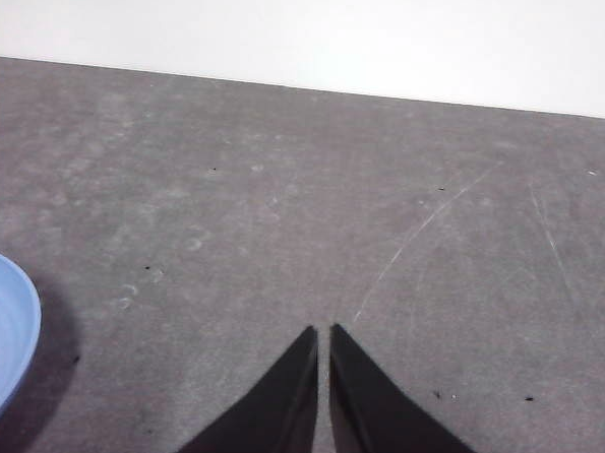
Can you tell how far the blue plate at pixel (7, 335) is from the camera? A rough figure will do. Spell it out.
Ten inches
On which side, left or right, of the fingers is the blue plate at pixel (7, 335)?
Left
